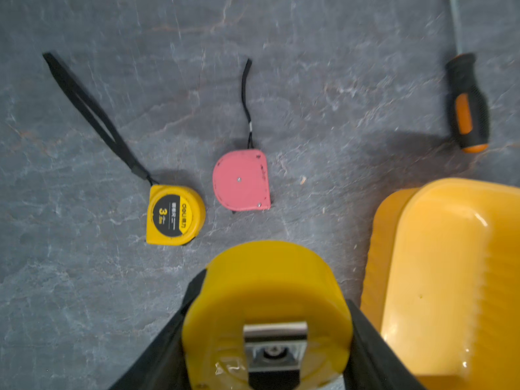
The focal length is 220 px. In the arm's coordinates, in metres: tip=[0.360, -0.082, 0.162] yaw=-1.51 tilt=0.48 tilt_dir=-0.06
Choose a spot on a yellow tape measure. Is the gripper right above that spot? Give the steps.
Yellow tape measure: at (264, 273)
Where the gripper would land: (266, 315)
Error right in the image ≈ -0.002 m
Error up in the image ≈ 0.026 m
Image right, in the arm's axes = (cos(yaw), sin(yaw)) = (cos(-1.51), sin(-1.51)) = (0.061, -0.998)
Image up, in the arm's axes = (-sin(yaw), cos(yaw)) = (0.998, 0.061)
Move = error right * image right + error up * image up = -0.002 * (0.061, -0.998) + 0.026 * (0.998, 0.061) = (0.026, 0.004) m
Goal = tip + move = (0.360, -0.082) + (0.026, 0.004) = (0.386, -0.078) m
Distance to move = sqrt(0.026^2 + 0.004^2) = 0.026 m
Lined up (within 0.02 m)? 0.026 >= 0.02, so no
